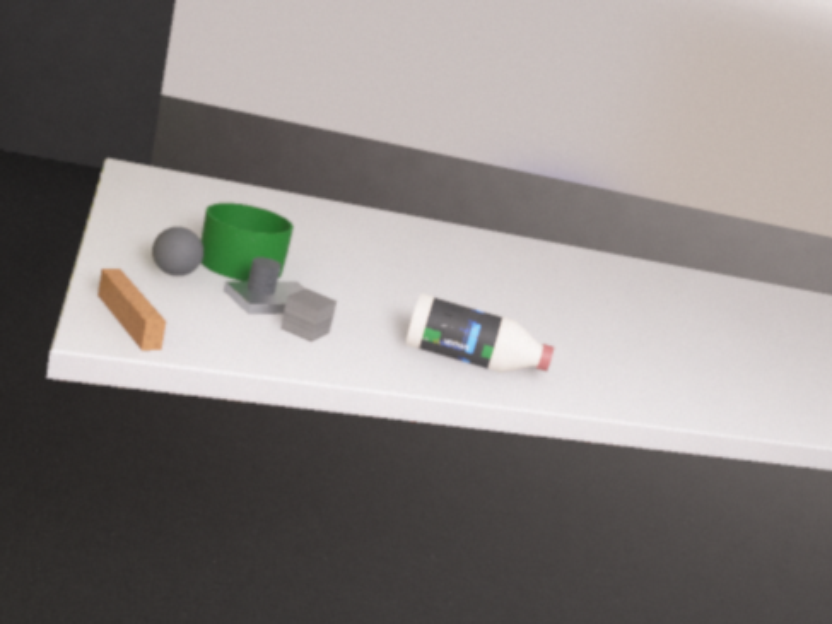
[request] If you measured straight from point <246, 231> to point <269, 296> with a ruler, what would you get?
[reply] ~3 in
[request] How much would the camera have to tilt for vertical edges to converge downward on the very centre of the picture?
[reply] ~70°
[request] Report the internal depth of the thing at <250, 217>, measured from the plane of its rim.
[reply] ~2 in
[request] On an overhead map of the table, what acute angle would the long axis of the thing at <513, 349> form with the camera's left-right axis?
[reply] ~8°
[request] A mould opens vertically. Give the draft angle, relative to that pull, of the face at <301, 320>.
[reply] ~0°
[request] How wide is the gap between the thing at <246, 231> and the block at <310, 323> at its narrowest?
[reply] ~4 in
